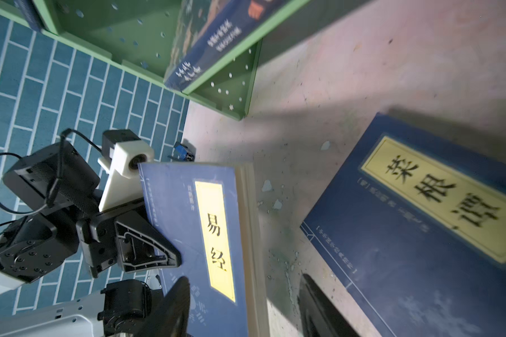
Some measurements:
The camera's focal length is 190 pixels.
how much left or right till im lined up with the large book seen at (403,225)
Spell it out.
Answer: right: twelve centimetres
how much left or right till im lined up with the yellow label seen at (463,204)
Spell it out.
Answer: right: thirteen centimetres
Please estimate the fingertips' distance from the navy book seen at (216,24). Spell it out.
Answer: seventeen centimetres
